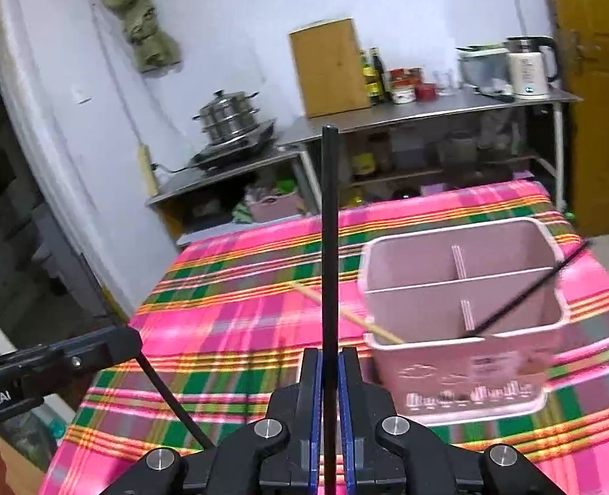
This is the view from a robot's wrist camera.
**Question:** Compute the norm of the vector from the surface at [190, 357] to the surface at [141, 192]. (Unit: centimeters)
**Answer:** 122.3 cm

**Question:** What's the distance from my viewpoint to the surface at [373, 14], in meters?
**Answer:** 1.320 m

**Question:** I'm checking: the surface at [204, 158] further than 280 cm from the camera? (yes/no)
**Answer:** no

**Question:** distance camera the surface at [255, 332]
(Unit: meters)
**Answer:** 0.450 m

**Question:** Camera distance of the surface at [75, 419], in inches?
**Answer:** 15.9 in

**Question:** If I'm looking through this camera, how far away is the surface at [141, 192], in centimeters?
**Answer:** 144.7 cm

